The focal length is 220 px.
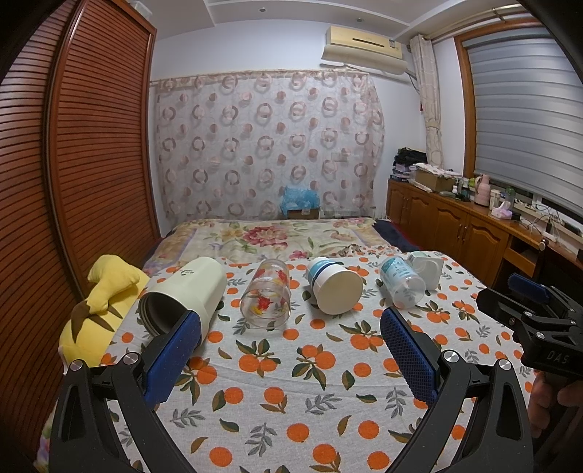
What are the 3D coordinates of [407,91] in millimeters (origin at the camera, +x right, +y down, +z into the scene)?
(1285, -1735, 1793)

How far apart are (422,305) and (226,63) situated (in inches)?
94.92

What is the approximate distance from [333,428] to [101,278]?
602mm

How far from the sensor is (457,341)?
23.5 centimetres

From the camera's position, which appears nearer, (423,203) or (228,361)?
(228,361)

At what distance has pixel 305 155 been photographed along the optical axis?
204.3 cm

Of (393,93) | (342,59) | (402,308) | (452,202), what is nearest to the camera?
(402,308)

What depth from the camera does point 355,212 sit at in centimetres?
226.9

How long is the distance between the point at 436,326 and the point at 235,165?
208.7cm

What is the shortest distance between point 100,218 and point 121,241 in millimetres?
193

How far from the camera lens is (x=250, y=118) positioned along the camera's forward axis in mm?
1833

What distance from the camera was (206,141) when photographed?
186.0 cm

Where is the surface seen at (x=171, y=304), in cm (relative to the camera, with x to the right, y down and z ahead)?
(-16.7, 8.0, 27.5)

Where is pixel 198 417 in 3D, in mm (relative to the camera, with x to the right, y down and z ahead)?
(-93, 170, 162)

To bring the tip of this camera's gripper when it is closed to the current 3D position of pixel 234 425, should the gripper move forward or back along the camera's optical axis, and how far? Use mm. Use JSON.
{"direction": "forward", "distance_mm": 29}

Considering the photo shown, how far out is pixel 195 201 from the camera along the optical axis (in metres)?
2.079

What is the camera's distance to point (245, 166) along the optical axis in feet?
6.619

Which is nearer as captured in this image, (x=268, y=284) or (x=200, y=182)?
(x=268, y=284)

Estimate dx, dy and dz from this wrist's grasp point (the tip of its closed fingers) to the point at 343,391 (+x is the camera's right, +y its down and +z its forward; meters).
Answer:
(0.055, 0.118, 0.067)

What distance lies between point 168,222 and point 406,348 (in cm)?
246.6

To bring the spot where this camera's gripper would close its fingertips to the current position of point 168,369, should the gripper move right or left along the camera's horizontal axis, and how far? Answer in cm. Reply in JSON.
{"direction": "left", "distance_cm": 4.9}

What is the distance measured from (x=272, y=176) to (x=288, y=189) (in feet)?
0.667

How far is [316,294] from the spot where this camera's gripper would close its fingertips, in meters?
0.178

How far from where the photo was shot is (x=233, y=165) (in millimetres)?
1993

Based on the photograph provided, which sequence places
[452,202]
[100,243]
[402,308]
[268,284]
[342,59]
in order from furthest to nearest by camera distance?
[342,59] > [452,202] > [100,243] > [402,308] > [268,284]

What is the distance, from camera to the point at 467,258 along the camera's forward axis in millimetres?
1190

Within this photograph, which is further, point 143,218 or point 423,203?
point 423,203
